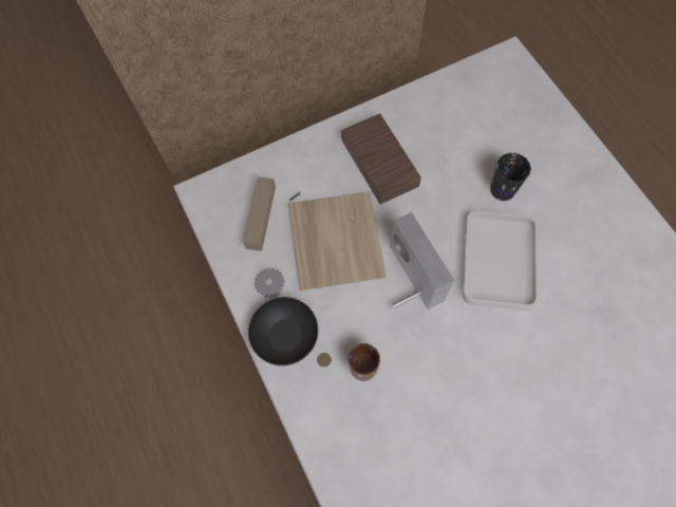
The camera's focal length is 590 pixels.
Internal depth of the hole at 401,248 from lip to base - 5 mm
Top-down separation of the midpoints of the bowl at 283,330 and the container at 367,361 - 123 mm
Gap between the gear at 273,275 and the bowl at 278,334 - 20 mm
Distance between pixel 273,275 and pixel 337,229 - 123 mm
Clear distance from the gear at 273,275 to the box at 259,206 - 31 mm
